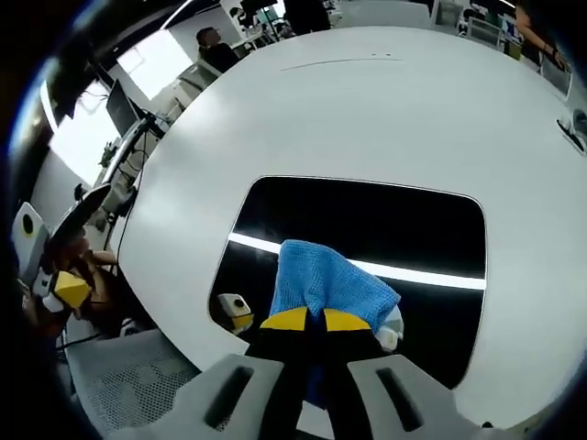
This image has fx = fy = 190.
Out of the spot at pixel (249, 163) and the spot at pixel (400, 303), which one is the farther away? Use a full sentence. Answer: Between the spot at pixel (249, 163) and the spot at pixel (400, 303), the object deeper in the scene is the spot at pixel (249, 163).
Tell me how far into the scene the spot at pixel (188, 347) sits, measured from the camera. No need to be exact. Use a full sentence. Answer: The estimated depth of the spot at pixel (188, 347) from the camera is 153 mm.
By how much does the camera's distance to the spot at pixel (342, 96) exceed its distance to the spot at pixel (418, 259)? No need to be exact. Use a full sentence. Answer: The depth offset of the spot at pixel (342, 96) relative to the spot at pixel (418, 259) is 120 mm.
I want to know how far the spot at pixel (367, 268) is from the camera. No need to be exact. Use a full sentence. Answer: In this image, the depth of the spot at pixel (367, 268) is roughly 132 mm.
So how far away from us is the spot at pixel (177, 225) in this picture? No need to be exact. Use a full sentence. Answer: In this image, the depth of the spot at pixel (177, 225) is roughly 236 mm.
